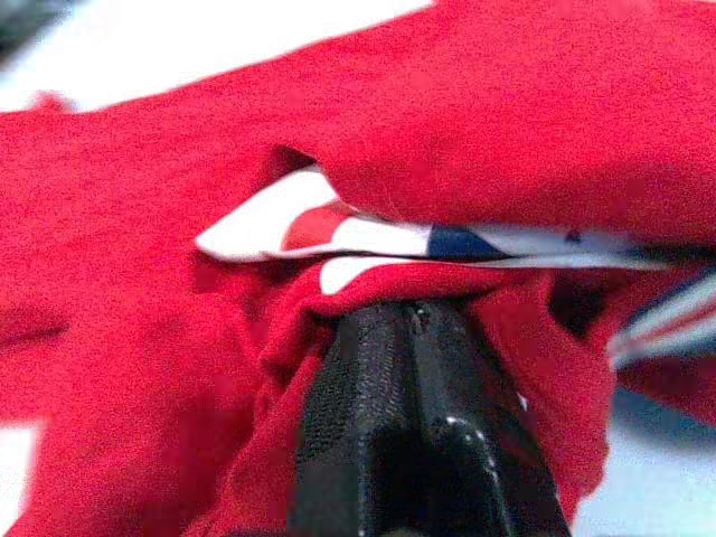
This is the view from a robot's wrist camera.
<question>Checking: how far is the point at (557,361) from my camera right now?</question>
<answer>Maybe 7.1 cm.</answer>
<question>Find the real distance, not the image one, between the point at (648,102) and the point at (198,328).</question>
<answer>That's roughly 9.4 cm.</answer>
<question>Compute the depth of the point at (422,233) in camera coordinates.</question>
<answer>It's roughly 7.7 cm from the lens.</answer>
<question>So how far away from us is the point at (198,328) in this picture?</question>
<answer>Maybe 10.2 cm.</answer>
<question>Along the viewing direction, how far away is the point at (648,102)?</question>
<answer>It's 6.0 cm away.</answer>
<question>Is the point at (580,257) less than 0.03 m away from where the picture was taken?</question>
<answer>No</answer>
